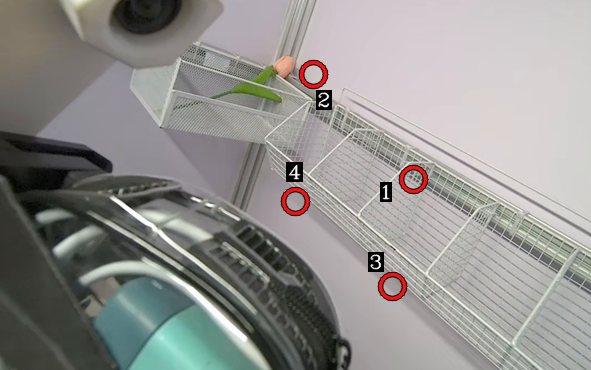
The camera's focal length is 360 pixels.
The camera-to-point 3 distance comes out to 0.625 m.
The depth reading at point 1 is 0.590 m.
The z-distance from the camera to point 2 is 0.766 m.
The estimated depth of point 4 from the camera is 0.819 m.
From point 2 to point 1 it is 0.315 m.
